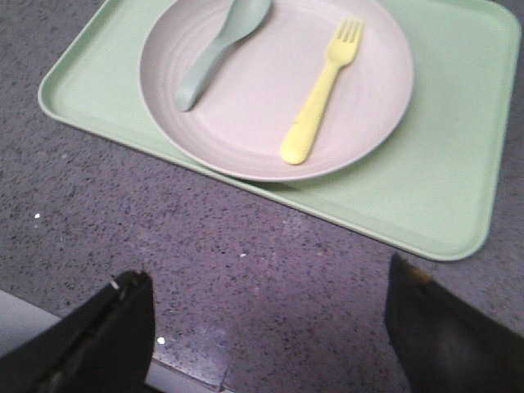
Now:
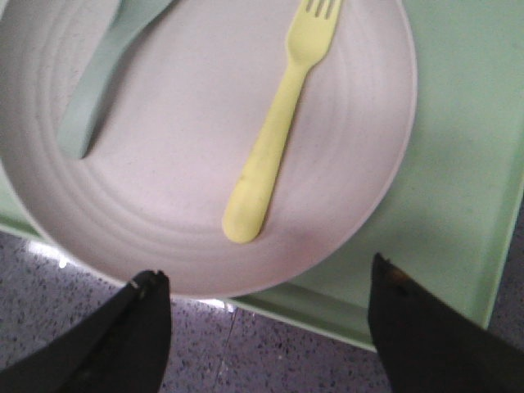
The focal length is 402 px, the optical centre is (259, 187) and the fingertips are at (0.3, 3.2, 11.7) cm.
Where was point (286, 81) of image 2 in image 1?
[324, 72]
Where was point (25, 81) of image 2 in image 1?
[159, 66]
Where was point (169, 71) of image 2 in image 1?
[248, 67]
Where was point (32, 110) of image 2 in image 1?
[160, 81]
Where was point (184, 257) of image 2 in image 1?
[252, 169]
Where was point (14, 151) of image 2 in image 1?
[150, 99]
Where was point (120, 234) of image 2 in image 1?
[210, 155]
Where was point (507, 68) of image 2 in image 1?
[480, 78]
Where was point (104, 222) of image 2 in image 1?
[200, 147]
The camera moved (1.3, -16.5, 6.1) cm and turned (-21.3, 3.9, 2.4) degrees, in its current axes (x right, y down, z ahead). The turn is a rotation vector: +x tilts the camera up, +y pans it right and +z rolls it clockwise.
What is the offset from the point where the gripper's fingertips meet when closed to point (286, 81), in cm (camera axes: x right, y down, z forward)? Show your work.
In image 1: (324, 72)
Lens distortion: small
Without the rotation = (324, 72) rotated by (21.3, -3.9, -2.4) degrees = (297, -119)
Shift in y = -119 − 81 = -200 px
Pixels from centre = -119 − 187 = -306 px
Depth = (focal length × move down − pixels from centre × move ahead) ÷ shift = (402 × (-16.5) − (-306) × 6.1) ÷ (-200) = (-6633 − (-1866.6)) ÷ (-200) = -4766.4 ÷ (-200) = 23.8 cm
Right of the camera = (x − centre x) × depth ÷ focal length = (286 − 259) × 23.8 ÷ 402 = 1.6 cm
Down from the camera = (y − centre y) × depth ÷ focal length = (81 − 187) × 23.8 ÷ 402 = -6.3 cm
From the fingertips = (right, down, depth) − fingertips = (1.6, -6.3, 23.8) − (0.3, 3.2, 11.7) = (1.3, -9.5, 12.1) cm
Between the fingers? no
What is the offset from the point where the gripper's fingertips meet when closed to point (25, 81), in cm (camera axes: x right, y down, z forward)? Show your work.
In image 1: (159, 66)
Lens distortion: small
Without the rotation = (159, 66) rotated by (21.3, -3.9, -2.4) degrees = (94, -127)
Shift in y = -127 − 81 = -208 px
Pixels from centre = -127 − 187 = -314 px
Depth = (focal length × move down − pixels from centre × move ahead) ÷ shift = (402 × (-16.5) − (-314) × 6.1) ÷ (-208) = (-6633 − (-1915.4)) ÷ (-208) = -4717.6 ÷ (-208) = 22.7 cm
Right of the camera ≈ -13.1 cm
Down from the camera ≈ -5.9 cm
From the fingertips = (right, down, depth) − fingertips = (-13.1, -5.9, 22.7) − (0.3, 3.2, 11.7) = (-13.4, -9.1, 11.0) cm
Between the fingers? no
